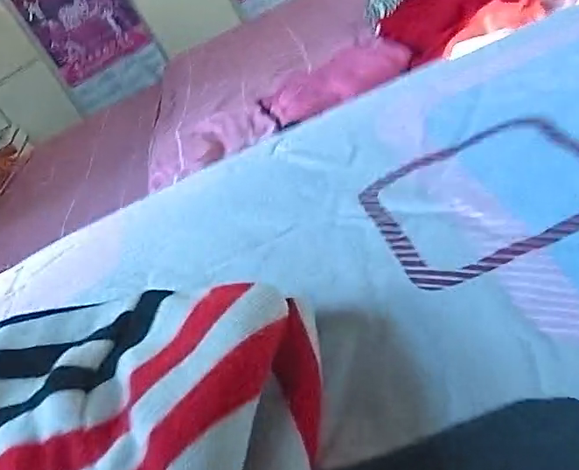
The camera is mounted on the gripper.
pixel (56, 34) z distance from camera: 2.41 m
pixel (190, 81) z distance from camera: 1.66 m
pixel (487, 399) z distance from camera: 0.21 m
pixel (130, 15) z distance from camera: 2.43 m
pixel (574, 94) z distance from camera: 0.34 m
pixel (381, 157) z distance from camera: 0.37 m
